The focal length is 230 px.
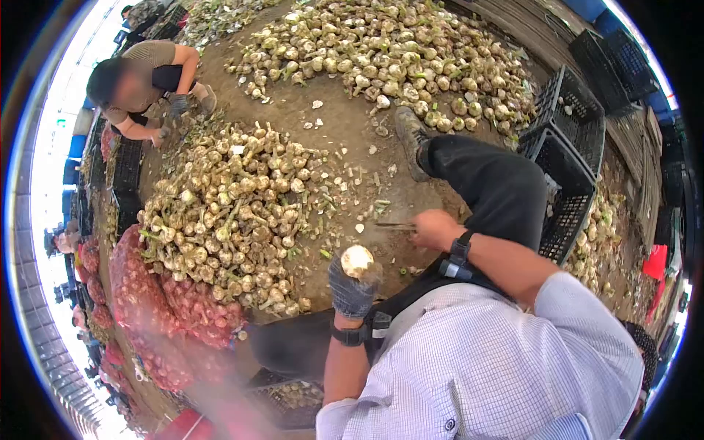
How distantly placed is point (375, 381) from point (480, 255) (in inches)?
10.96

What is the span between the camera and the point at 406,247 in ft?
2.466

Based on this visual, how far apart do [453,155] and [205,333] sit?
39.46 inches

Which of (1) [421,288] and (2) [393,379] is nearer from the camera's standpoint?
(2) [393,379]

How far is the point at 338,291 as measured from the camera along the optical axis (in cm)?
33.8

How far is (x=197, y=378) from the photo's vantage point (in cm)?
66.7

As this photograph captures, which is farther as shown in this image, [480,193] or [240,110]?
[240,110]

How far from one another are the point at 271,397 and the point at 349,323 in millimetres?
798

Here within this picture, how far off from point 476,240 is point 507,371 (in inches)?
10.11

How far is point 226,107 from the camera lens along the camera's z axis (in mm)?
815

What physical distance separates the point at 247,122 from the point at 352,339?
91.5 centimetres

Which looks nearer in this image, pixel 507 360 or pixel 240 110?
pixel 507 360

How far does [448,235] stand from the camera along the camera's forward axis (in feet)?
1.336

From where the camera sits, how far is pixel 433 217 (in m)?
0.438

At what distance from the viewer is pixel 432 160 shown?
595mm

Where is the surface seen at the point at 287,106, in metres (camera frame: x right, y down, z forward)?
(-0.268, -0.486, 0.778)

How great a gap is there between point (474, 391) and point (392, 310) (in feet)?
0.885

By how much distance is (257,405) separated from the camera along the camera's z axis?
71.5 centimetres

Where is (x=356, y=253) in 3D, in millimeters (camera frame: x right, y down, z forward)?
(3, 36, 318)

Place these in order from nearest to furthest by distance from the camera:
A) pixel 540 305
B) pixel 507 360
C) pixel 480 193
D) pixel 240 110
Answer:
pixel 507 360 → pixel 540 305 → pixel 480 193 → pixel 240 110

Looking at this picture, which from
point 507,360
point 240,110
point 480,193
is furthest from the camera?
point 240,110

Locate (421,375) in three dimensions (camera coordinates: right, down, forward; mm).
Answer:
(84, 183, 227)

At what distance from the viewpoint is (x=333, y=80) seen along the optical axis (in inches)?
28.80
